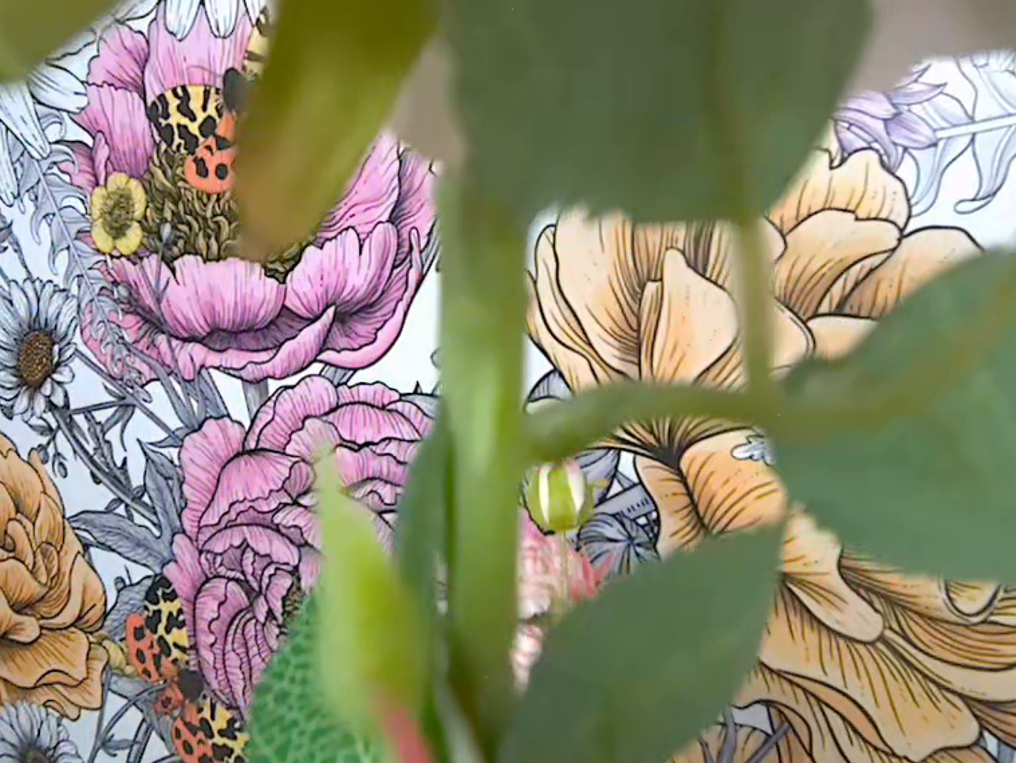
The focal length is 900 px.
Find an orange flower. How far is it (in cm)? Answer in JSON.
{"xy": [16, 602], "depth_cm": 76.9}
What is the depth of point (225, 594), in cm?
66.4
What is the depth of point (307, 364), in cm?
60.9
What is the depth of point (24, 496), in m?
0.75
